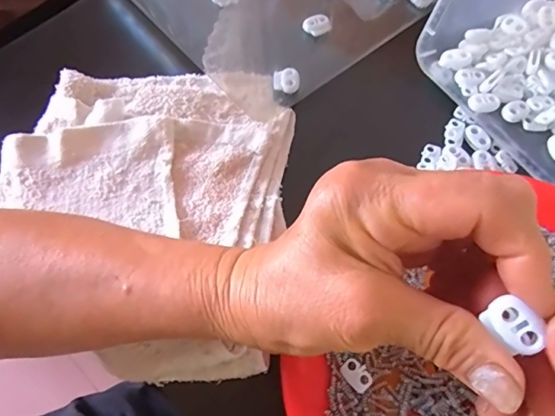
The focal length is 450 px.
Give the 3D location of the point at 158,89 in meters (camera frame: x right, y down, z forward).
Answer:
(-0.089, -0.088, 0.334)

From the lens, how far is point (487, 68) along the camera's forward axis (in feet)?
1.120

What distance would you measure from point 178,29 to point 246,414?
443mm

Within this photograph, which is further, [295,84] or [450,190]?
[295,84]

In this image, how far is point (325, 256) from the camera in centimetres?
16.3

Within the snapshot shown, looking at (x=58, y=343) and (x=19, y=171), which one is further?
(x=19, y=171)

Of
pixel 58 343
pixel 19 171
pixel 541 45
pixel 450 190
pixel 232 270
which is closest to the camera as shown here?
pixel 450 190

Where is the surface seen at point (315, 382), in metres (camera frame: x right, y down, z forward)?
(0.021, 0.099, 0.251)

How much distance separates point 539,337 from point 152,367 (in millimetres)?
196

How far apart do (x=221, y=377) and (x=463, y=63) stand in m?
0.283

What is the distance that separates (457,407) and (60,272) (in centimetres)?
22.3

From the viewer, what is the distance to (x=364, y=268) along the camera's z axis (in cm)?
16.0

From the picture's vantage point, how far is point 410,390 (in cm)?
25.2

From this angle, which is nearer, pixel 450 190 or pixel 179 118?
pixel 450 190

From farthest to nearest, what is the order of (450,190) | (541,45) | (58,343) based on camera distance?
(541,45) → (58,343) → (450,190)

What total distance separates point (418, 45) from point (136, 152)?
0.759 ft

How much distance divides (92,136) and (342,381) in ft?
0.751

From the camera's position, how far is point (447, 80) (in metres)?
0.354

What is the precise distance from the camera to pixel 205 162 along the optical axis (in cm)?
31.0

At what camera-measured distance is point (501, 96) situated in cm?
33.3

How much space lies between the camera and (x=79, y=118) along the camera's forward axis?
315mm

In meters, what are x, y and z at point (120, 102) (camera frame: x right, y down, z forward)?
(-0.112, -0.075, 0.319)

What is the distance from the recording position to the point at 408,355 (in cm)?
26.2
